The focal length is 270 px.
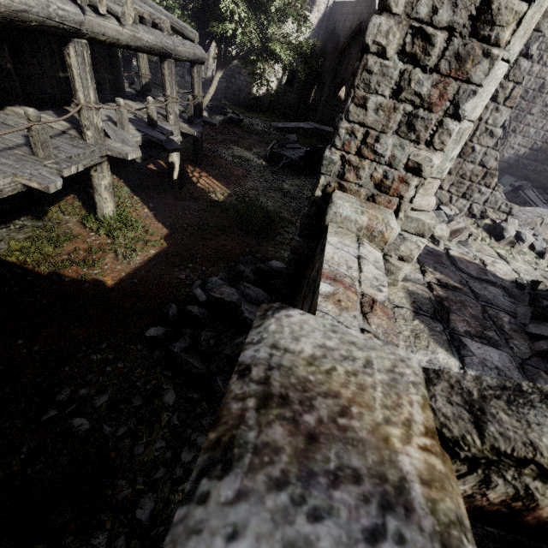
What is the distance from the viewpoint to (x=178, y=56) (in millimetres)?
8617

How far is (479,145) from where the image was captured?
770 centimetres

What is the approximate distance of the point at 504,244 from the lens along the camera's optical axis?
25.9ft

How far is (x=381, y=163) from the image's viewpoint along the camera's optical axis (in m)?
3.48

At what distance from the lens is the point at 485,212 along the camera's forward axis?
8.49 metres

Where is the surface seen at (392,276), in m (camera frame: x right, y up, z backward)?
(1.92, -0.05, -4.44)

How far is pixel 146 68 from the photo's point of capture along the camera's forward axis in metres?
10.9

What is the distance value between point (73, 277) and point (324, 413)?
667 centimetres

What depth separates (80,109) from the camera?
5559 mm

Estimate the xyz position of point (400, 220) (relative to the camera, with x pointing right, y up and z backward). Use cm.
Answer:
(175, 74, -380)

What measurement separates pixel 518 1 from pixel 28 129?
6667 mm

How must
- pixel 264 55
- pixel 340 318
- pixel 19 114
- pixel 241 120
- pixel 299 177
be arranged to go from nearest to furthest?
pixel 340 318, pixel 19 114, pixel 299 177, pixel 264 55, pixel 241 120

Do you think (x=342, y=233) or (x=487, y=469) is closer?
(x=487, y=469)

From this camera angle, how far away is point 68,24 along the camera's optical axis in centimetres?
463

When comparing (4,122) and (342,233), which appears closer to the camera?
(342,233)

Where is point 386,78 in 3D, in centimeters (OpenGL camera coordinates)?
(124, 216, -303)

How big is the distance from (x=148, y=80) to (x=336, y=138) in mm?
11511

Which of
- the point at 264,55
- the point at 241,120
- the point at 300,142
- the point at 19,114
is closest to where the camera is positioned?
the point at 19,114

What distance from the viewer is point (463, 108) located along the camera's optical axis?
3.01 metres

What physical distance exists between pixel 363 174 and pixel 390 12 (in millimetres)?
1566

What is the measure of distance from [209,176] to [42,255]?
23.7 feet

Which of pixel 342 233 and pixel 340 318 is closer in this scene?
pixel 340 318

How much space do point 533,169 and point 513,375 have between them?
18581mm
